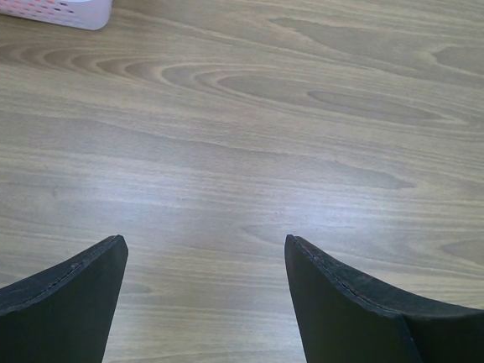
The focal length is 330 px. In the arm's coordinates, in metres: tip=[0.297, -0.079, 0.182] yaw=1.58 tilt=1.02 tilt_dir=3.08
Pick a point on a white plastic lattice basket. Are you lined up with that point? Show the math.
White plastic lattice basket: pixel (90, 14)
Where the gripper would land if lowered straight down: (191, 245)
Gap right in the picture ~ -0.088 m
Gap up in the picture ~ 0.194 m
Picture right, in the arm's axes = (cos(yaw), sin(yaw)) = (cos(1.58), sin(1.58)) = (-0.009, 1.000)
Picture up, in the arm's axes = (-sin(yaw), cos(yaw)) = (-1.000, -0.009)
Move = gap right * picture right + gap up * picture up = -0.088 * (-0.009, 1.000) + 0.194 * (-1.000, -0.009) = (-0.193, -0.090) m
Target = tip + move = (0.297, -0.079) + (-0.193, -0.090) = (0.104, -0.169) m
Distance to move = sqrt((-0.193)**2 + (-0.090)**2) = 0.213 m
Lined up (within 0.02 m)? 0.213 >= 0.02, so no
